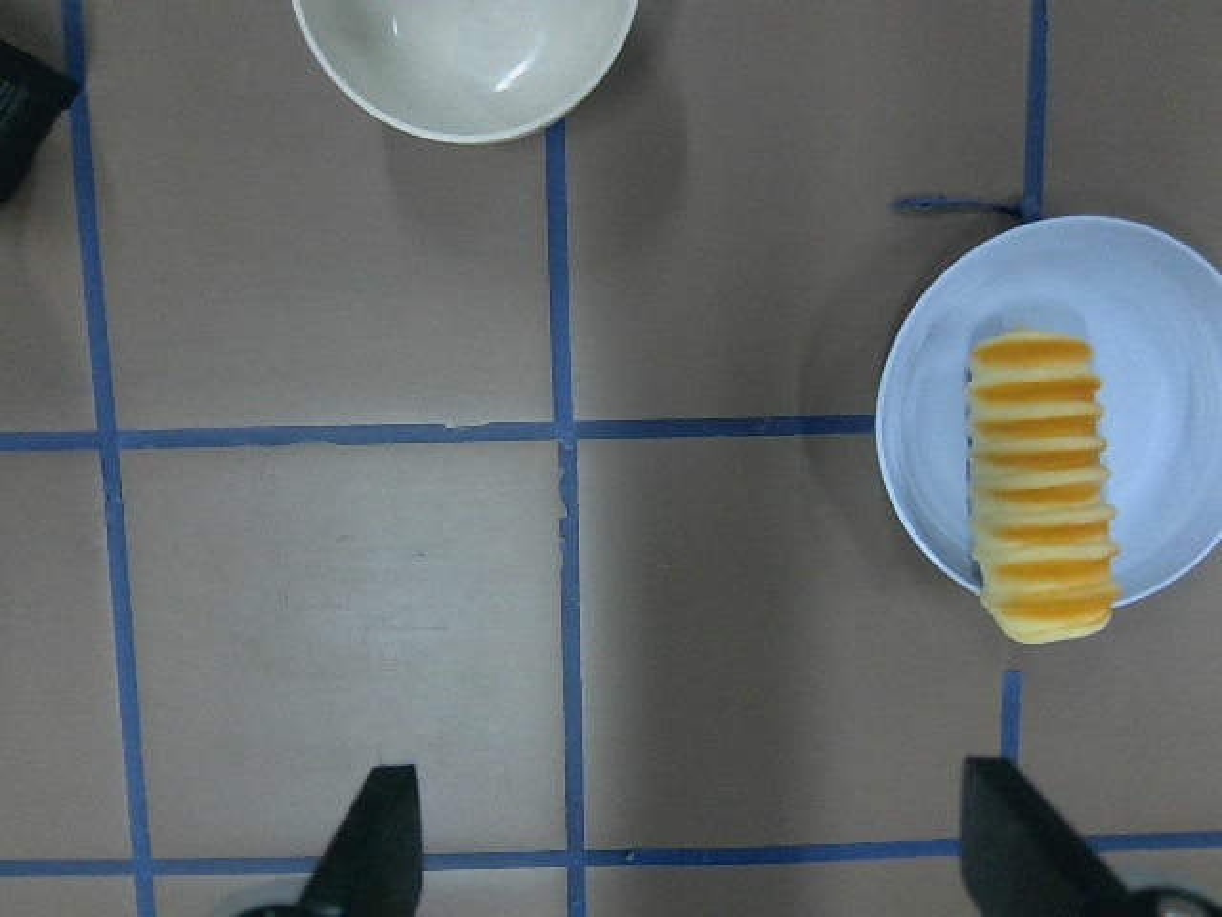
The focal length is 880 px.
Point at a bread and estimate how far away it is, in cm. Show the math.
Pixel: (1045, 549)
Endpoints: (1023, 332), (1054, 638)
Apparent size = √((1054 − 1023)² + (638 − 332)²) = 308 px
True size ≈ 14.7 cm
Depth = focal length × true size ÷ apparent size = 880 × 14.7 ÷ 308 = 42.0 cm
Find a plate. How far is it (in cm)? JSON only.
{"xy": [1110, 281], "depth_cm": 45.5}
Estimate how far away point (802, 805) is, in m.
0.493
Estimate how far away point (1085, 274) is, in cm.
45.4
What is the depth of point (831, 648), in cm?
48.3
